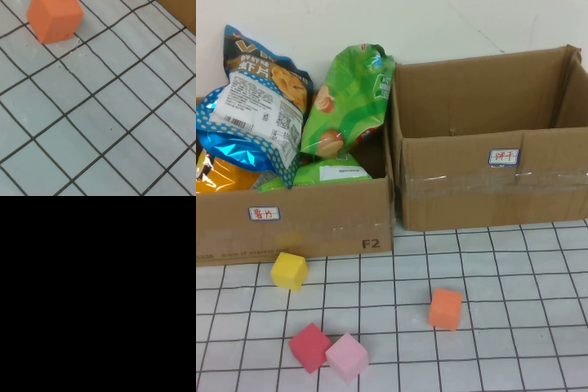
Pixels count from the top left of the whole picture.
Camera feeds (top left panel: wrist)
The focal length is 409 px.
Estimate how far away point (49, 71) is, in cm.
38.1
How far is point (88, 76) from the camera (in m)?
0.394
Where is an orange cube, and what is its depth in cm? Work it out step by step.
Location: (55, 13)
Opposite edges: (31, 24), (77, 1)
Size in pixels = sqrt((77 - 31)**2 + (24 - 1)**2) = 51 px
Real size ~ 4.9 cm
Depth = focal length * real size / size in pixels = 409 * 4.9 / 51 = 39.3 cm
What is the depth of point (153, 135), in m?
0.384
